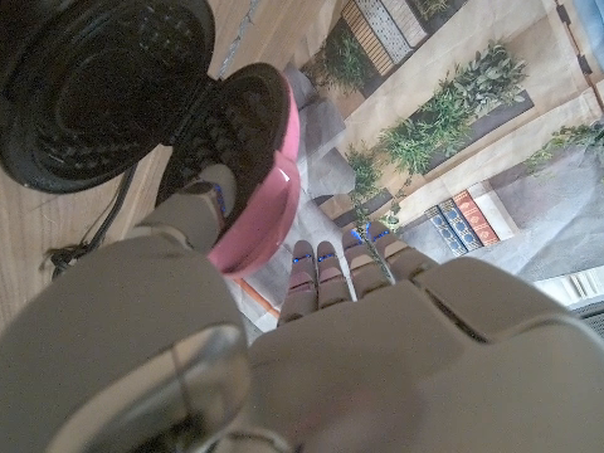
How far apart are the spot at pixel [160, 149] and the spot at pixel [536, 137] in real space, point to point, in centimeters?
Around 58.5 centimeters.

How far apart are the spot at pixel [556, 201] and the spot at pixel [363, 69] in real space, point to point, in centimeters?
Around 43.2 centimeters.

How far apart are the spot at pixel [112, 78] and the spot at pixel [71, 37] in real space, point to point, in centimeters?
Around 3.0 centimeters.

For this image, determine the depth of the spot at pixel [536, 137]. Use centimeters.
Around 45.9 centimeters.

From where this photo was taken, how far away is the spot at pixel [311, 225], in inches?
Around 30.7 inches.

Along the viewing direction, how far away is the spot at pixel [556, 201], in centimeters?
Around 49.9 centimeters.

